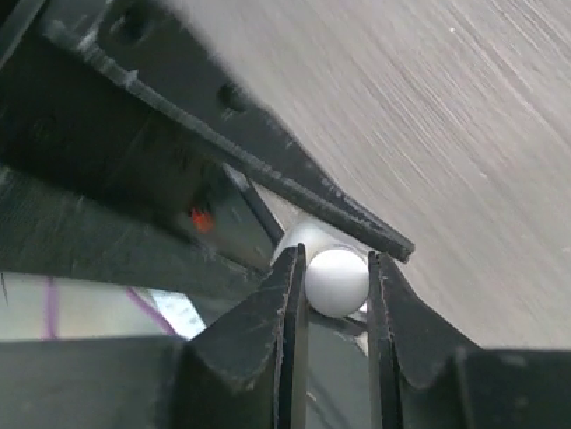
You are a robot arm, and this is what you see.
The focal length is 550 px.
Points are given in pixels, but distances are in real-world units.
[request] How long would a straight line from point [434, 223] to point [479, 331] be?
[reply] roughly 0.090 m
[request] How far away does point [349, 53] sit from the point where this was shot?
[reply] roughly 0.468 m
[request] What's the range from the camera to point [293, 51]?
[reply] roughly 0.485 m
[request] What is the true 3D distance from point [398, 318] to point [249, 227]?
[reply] roughly 0.381 m
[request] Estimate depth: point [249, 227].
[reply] roughly 0.474 m
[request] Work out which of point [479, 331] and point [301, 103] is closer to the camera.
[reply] point [479, 331]
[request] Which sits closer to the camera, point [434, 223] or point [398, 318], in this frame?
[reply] point [398, 318]
